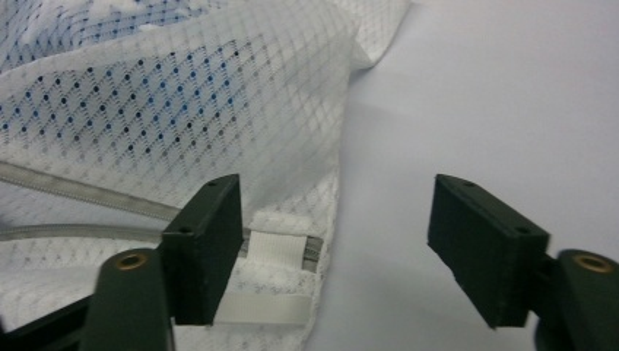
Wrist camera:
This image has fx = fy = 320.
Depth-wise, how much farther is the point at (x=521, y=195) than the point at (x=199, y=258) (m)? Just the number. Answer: 0.081
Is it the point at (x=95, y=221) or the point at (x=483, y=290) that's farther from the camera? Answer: point at (x=95, y=221)
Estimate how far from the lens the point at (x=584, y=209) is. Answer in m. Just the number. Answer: 0.141
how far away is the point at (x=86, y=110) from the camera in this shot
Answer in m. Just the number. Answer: 0.150
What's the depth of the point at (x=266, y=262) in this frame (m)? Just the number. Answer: 0.132
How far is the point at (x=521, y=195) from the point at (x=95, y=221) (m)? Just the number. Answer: 0.202
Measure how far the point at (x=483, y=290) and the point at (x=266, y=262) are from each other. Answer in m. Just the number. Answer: 0.082
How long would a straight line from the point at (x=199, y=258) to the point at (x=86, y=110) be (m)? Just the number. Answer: 0.127
